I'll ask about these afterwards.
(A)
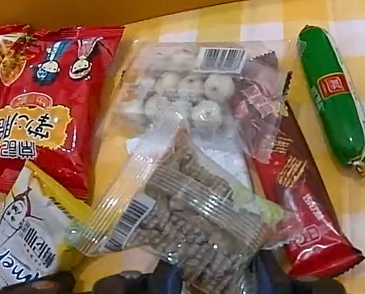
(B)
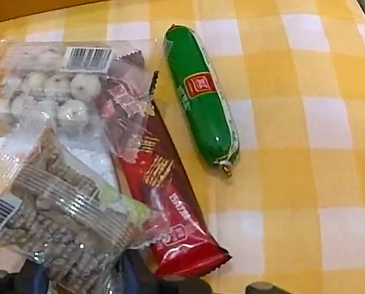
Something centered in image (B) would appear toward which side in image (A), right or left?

right

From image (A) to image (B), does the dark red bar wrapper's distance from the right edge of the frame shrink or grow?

grow

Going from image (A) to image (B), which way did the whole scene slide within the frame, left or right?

left

